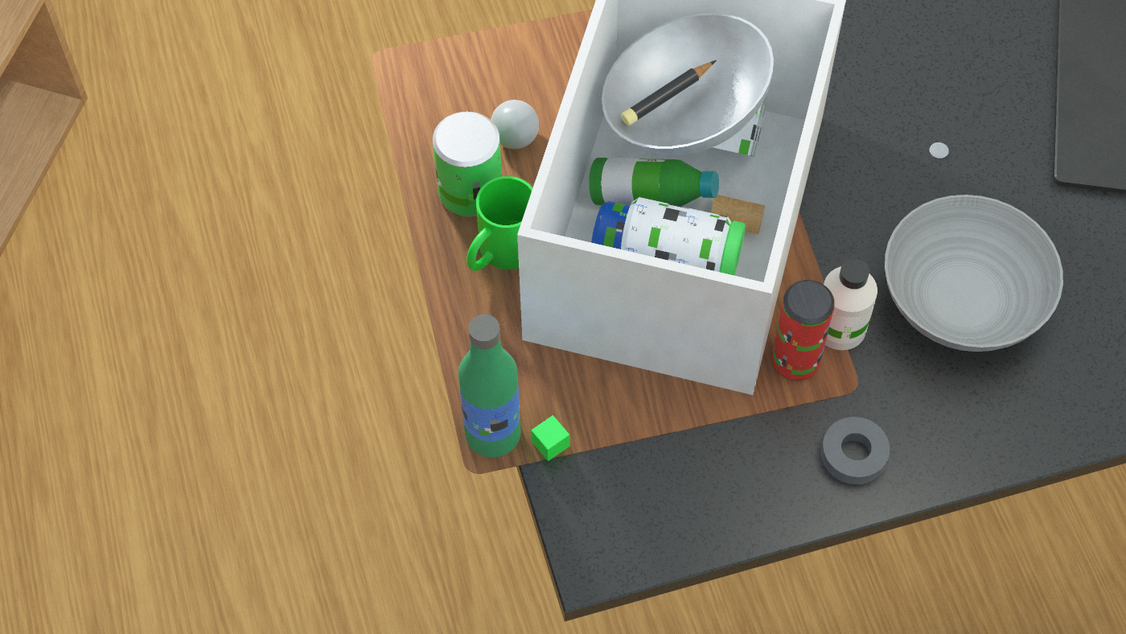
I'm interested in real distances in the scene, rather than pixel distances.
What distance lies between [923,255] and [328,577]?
112.7 cm

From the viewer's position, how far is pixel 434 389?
2963 mm

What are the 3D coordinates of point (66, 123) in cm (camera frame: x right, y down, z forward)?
(-84.5, -32.9, 319.8)

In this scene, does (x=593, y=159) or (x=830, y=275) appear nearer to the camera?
(x=830, y=275)

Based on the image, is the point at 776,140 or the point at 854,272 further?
the point at 776,140

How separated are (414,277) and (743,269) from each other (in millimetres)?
1049

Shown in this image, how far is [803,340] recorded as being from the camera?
6.444 ft

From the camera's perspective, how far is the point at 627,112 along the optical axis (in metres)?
2.035

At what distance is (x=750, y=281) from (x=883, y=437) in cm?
26.5

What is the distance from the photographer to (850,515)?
197.1 centimetres

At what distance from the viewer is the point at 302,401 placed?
2954 mm

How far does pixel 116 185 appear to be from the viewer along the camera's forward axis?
124.18 inches

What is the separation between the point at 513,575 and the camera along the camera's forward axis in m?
2.810

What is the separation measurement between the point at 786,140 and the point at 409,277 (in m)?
1.014

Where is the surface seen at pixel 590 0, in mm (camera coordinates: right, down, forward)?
(49, -563, 3343)

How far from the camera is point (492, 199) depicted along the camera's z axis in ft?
6.884

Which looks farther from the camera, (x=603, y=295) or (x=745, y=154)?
(x=745, y=154)
